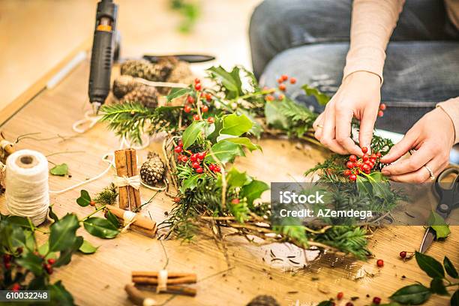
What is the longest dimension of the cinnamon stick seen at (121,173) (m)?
0.078 m

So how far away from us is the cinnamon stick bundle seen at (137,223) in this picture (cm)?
90.7 cm

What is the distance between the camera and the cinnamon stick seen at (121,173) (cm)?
95.0 cm

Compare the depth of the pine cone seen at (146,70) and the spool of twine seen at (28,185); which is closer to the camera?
the spool of twine

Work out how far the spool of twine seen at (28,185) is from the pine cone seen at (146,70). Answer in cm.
36.2 cm

